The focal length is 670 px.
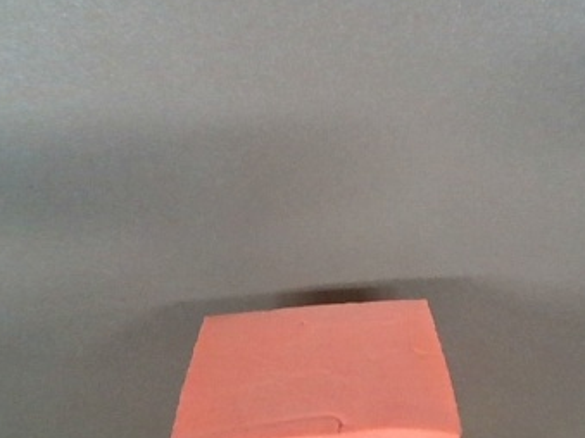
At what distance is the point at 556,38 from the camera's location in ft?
0.616

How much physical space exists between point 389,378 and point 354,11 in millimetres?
105

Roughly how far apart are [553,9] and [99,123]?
0.452 ft

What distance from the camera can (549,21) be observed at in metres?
0.187

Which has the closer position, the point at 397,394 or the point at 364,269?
the point at 397,394

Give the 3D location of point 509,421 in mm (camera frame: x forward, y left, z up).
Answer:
(220, -75, -70)

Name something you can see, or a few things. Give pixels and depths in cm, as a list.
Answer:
- orange block (313, 409): 14.4 cm

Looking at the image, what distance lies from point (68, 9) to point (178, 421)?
0.125m

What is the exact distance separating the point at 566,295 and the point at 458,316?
3.6 centimetres

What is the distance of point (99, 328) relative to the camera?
0.228 metres

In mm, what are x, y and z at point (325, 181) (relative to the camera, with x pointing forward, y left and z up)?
(207, -11, 11)

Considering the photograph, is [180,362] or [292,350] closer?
[292,350]

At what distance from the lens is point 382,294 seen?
213mm

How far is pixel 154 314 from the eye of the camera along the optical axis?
0.225 meters

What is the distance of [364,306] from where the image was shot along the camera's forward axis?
0.190 meters

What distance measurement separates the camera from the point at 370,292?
0.701 ft

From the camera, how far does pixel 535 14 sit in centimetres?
18.7

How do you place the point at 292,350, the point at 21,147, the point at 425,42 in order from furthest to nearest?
the point at 21,147
the point at 425,42
the point at 292,350
